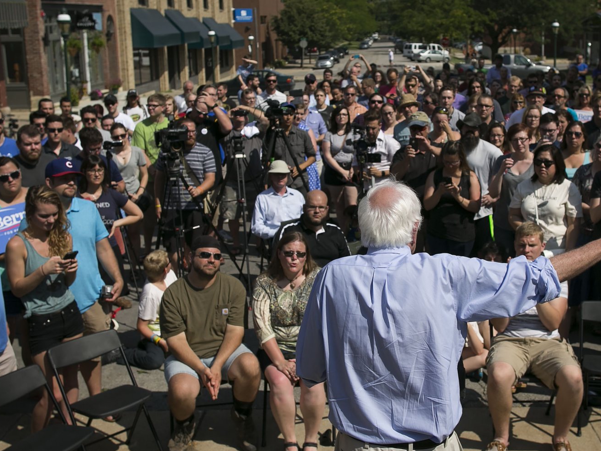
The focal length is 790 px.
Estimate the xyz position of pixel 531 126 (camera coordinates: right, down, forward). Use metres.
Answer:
(2.38, -1.03, 7.99)

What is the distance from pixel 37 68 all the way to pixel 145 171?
65.6 ft

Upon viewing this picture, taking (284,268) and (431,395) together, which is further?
(284,268)

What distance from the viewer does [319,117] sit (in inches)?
400

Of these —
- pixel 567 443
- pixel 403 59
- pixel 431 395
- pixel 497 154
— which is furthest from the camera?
pixel 403 59

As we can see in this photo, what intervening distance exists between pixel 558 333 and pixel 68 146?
5073 mm

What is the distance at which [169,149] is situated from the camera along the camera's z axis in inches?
297

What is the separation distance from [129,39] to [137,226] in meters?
26.6

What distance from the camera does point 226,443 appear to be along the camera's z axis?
514 cm

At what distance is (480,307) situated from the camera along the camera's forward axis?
2.75 m

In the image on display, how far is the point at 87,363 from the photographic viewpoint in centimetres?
530

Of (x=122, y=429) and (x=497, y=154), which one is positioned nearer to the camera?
(x=122, y=429)

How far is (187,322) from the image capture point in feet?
16.8

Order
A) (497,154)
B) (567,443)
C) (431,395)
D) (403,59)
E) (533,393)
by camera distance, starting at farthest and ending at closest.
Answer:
(403,59) → (497,154) → (533,393) → (567,443) → (431,395)

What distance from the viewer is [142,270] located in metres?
8.55

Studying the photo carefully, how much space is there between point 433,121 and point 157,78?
30.8 m

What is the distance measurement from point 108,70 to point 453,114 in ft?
79.1

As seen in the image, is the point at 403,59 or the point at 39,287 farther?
the point at 403,59

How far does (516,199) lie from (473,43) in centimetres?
4173

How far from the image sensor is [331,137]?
29.8 ft

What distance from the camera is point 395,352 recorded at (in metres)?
2.73

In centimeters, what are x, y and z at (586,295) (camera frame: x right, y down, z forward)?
(230, 56, 622)

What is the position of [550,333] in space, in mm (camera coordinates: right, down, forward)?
(1612, 702, 5019)
